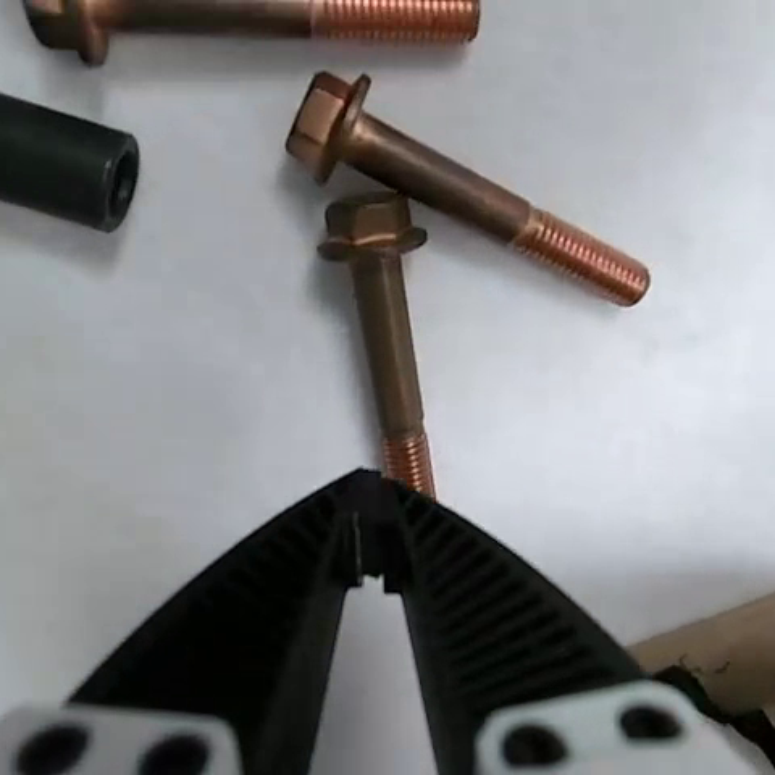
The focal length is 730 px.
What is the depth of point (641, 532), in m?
0.170
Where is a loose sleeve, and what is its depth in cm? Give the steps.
Position in the image: (18, 149)
Opposite edges: (1, 201), (31, 102)
Apparent span = √((31 − 1)² + (201 − 102)²) = 103 px
True span ≈ 1.8 cm
Depth = focal length × true span ÷ apparent span = 730 × 1.8 ÷ 103 = 12.8 cm
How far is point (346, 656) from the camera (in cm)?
17.3
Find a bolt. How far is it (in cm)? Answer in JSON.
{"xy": [386, 349], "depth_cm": 14.6}
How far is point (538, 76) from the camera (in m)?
0.143
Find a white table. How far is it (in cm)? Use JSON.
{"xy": [741, 146], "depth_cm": 14.8}
